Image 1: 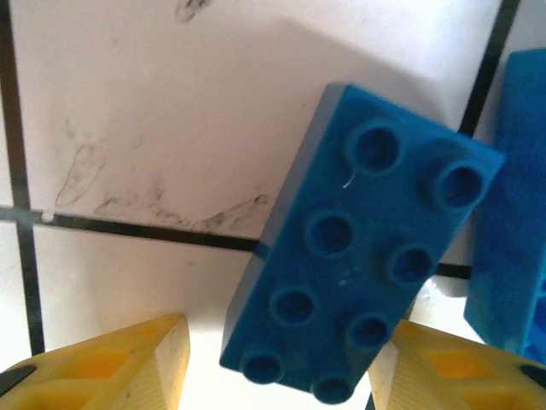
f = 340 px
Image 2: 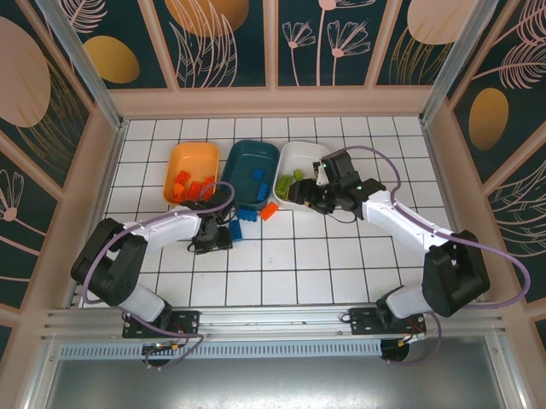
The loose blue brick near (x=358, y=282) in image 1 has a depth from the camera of 7 cm.
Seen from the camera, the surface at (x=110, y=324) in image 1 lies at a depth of 9 cm.
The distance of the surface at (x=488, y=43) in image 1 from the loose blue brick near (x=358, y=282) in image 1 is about 6 cm.
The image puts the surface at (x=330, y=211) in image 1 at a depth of 6 cm.
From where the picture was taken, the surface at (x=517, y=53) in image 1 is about 7 cm away.
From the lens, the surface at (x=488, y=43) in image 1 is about 7 cm away.
